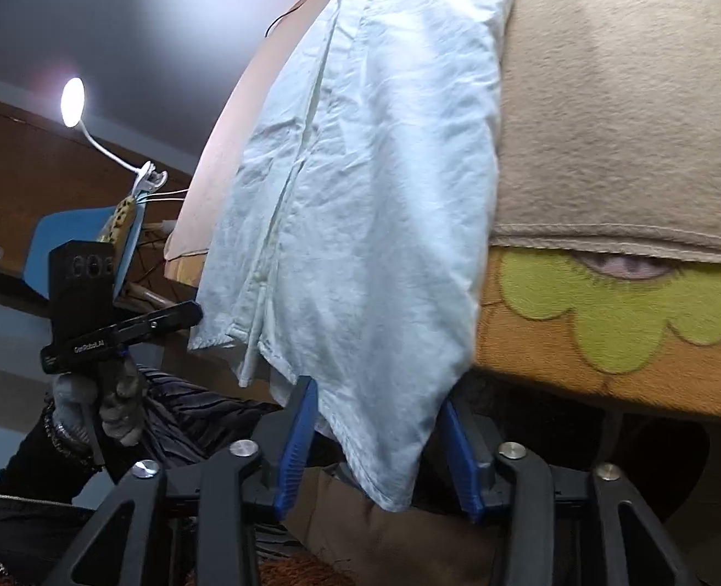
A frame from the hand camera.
Relative to the camera, the trousers @ <367, 189> sits at a depth of 15.5 centimeters.
When the point at <397, 37> and the point at <452, 140> are compared by distance to the camera, the closer is the point at <452, 140>.
The point at <191, 502> is at a depth of 6.3 centimeters.
The point at <436, 89> sits 14.0 centimeters from the camera.
Of the point at <479, 278> and the point at <297, 107>, the camera is farther from the point at <297, 107>.
